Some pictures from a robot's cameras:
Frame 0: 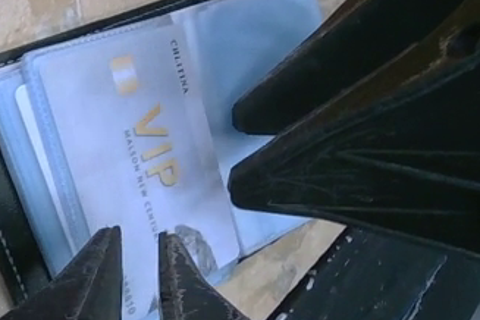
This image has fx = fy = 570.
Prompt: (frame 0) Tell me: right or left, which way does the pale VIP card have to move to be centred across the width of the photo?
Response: right

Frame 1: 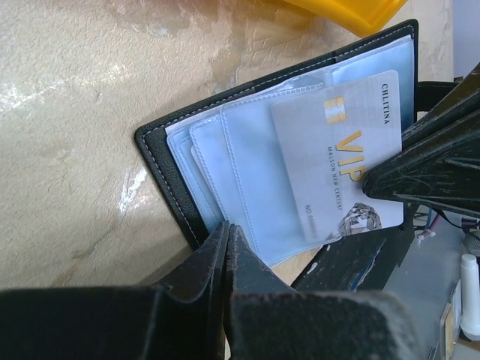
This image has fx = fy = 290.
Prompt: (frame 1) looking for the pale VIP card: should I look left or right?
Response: right

